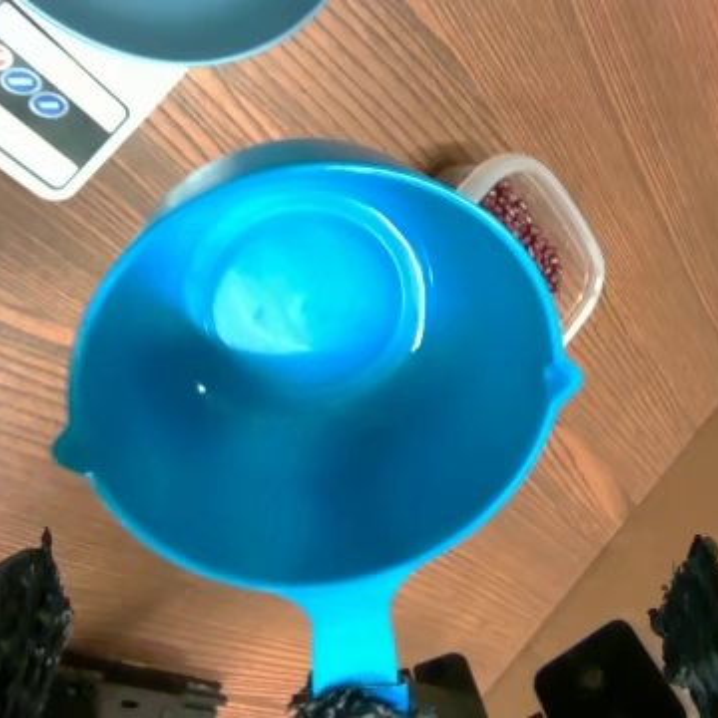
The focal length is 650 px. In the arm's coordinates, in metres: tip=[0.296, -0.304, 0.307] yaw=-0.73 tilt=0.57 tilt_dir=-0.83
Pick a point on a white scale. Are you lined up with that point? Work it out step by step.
White scale: at (38, 96)
Spot straight below the gripper: (202, 371)
Offset right in the picture ≈ 0.003 m
Offset up in the picture ≈ 0.036 m
Picture right, in the arm's axes = (cos(yaw), sin(yaw)) = (cos(-0.73), sin(-0.73)) = (0.745, -0.667)
Picture up, in the arm's axes = (-sin(yaw), cos(yaw)) = (0.667, 0.745)
Move = offset right × picture right + offset up × picture up = 0.003 × (0.745, -0.667) + 0.036 × (0.667, 0.745) = (0.026, 0.025) m
Goal = tip + move = (0.296, -0.304) + (0.026, 0.025) = (0.322, -0.279) m
Distance to move = √(0.026² + 0.025²) = 0.036 m
Lined up (within 0.02 m)? 0.036 ≥ 0.02, so no
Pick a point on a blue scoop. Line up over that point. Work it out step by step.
Blue scoop: at (326, 377)
Spot straight below the gripper: (202, 371)
Offset right in the picture ≈ 0.029 m
Offset up in the picture ≈ -0.007 m
Picture right, in the arm's axes = (cos(yaw), sin(yaw)) = (cos(-0.73), sin(-0.73)) = (0.745, -0.667)
Picture up, in the arm's axes = (-sin(yaw), cos(yaw)) = (0.667, 0.745)
Move = offset right × picture right + offset up × picture up = 0.029 × (0.745, -0.667) + (-0.007) × (0.667, 0.745) = (0.017, -0.025) m
Goal = tip + move = (0.296, -0.304) + (0.017, -0.025) = (0.313, -0.329) m
Distance to move = √(0.017² + (-0.025)²) = 0.030 m
Lined up before moving (within 0.02 m)? 0.030 ≥ 0.02, so no
